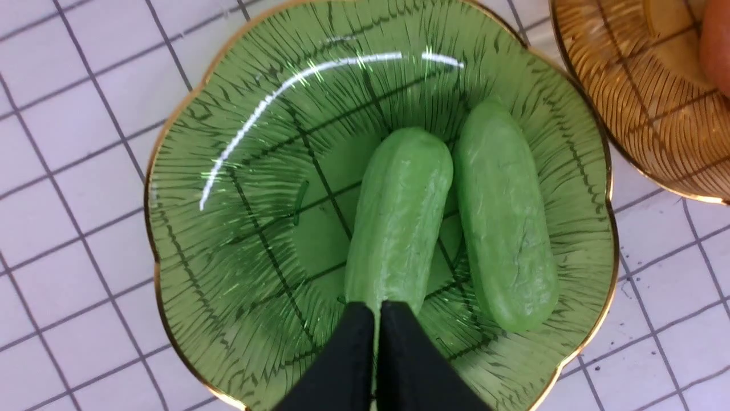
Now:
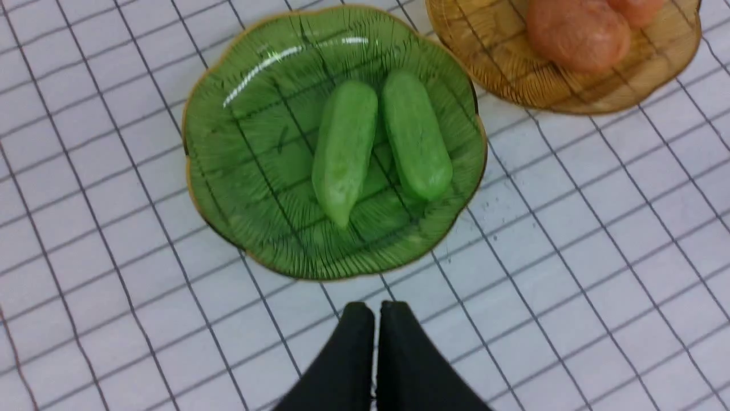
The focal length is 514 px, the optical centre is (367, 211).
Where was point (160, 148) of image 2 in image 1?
[118, 211]
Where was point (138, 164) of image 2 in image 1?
[87, 234]
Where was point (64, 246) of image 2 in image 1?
out of view
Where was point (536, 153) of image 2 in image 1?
[673, 242]
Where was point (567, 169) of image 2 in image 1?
[713, 269]
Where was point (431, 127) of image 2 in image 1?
[538, 230]
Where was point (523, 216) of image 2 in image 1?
[641, 338]
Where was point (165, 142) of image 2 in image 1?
[125, 201]
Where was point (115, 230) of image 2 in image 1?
[62, 334]
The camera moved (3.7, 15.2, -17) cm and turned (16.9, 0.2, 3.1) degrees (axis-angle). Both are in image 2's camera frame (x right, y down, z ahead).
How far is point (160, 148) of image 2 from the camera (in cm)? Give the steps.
In image 1: (118, 211)
Lens distortion: small
Without the rotation = (118, 211) rotated by (-16.9, -0.2, -3.1) degrees = (108, 382)
Parallax in y = 382 - 148 = 234 px
Pixels from centre = 382 - 211 = 171 px
Depth = (focal length × move down - pixels from centre × move ahead) / parallax = (514 × 15.2 - 171 × (-17)) / 234 = (7812.8 - (-2907)) / 234 = 10719.8 / 234 = 45.8 cm
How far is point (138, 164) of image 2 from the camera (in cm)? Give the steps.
In image 1: (87, 234)
Lens distortion: small
Without the rotation = (87, 234) rotated by (-16.9, -0.2, -3.1) degrees = (73, 410)
Parallax in y = 410 - 164 = 246 px
Pixels from centre = 410 - 211 = 199 px
Depth = (focal length × move down - pixels from centre × move ahead) / parallax = (514 × 15.2 - 199 × (-17)) / 246 = (7812.8 - (-3383)) / 246 = 11195.8 / 246 = 45.5 cm
